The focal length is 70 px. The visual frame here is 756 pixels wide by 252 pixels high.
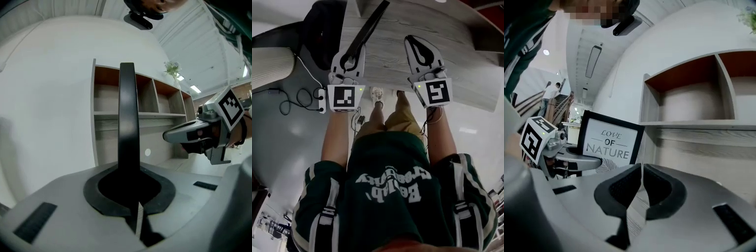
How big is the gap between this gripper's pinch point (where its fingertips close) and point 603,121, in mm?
123

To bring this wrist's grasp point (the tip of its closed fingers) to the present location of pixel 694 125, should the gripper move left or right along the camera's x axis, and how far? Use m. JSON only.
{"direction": "right", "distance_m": 0.150}

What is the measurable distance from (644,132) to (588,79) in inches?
120.57

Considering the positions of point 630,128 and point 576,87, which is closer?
point 630,128

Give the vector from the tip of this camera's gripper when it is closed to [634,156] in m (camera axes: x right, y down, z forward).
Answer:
(0.002, 0.032, 0.092)

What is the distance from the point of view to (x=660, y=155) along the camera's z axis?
1.098 feet

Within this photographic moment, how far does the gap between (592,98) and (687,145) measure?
4311mm

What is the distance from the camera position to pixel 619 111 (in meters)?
0.84

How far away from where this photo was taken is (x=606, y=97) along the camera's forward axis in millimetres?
1573

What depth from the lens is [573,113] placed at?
13.929ft

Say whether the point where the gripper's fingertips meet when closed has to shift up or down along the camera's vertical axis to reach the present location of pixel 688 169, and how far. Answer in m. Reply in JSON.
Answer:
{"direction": "down", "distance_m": 0.125}

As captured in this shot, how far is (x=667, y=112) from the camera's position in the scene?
0.34 meters

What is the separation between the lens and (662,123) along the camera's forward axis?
218 mm

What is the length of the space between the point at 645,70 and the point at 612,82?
3.505ft

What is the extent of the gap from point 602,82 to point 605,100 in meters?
1.44

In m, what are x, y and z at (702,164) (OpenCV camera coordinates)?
(0.259, 0.144, 0.173)

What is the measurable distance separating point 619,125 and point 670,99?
0.31m

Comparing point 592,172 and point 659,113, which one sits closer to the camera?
point 592,172

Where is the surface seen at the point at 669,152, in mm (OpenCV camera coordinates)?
(179, 125, 299)

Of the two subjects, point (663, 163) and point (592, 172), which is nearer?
point (592, 172)

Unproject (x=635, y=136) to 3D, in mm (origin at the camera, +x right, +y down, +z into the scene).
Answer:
(13, 27, 194)

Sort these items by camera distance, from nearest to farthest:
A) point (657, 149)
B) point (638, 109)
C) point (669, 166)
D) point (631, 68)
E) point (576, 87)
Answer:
1. point (669, 166)
2. point (657, 149)
3. point (638, 109)
4. point (631, 68)
5. point (576, 87)

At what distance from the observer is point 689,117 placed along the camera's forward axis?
0.812 ft

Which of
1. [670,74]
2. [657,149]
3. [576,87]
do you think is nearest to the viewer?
[670,74]

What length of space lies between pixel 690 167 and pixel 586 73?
103.18 inches

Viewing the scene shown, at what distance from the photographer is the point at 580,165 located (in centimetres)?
15.5

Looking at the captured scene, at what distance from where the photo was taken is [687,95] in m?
0.26
